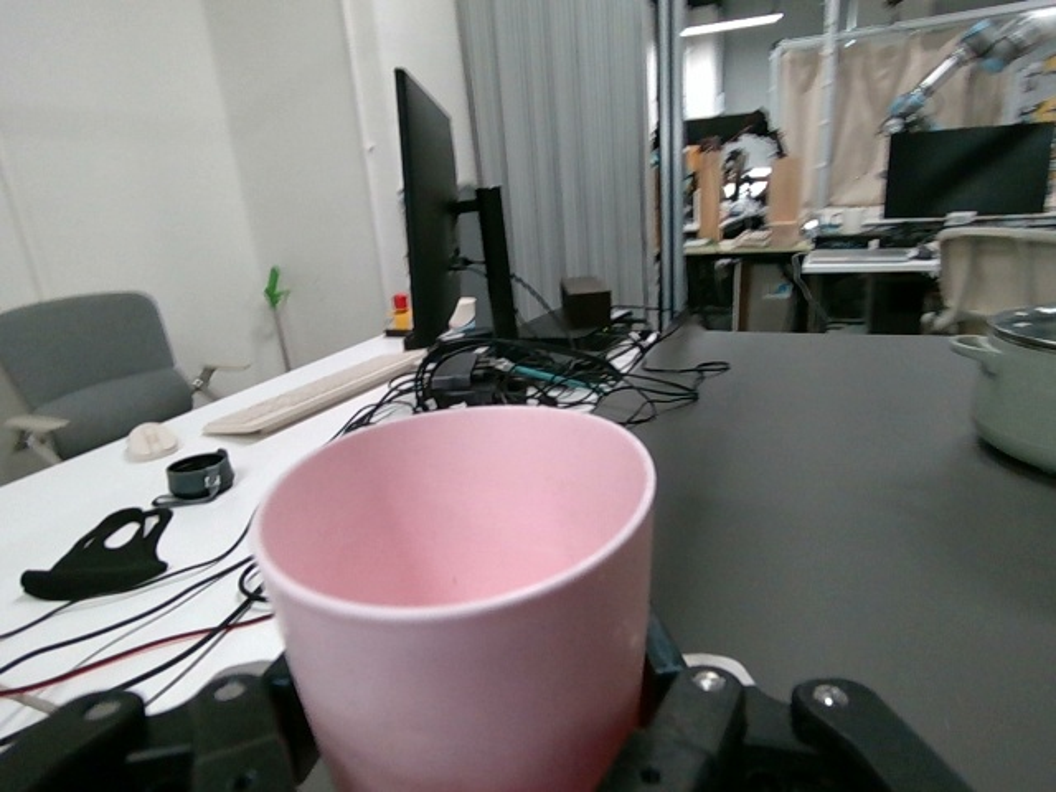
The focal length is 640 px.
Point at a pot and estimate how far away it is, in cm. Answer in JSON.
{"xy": [1013, 405], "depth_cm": 66.3}
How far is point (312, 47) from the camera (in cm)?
216.9
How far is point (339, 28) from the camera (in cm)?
211.1
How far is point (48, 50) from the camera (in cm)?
184.3
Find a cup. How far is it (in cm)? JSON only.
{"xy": [452, 556], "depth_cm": 15.1}
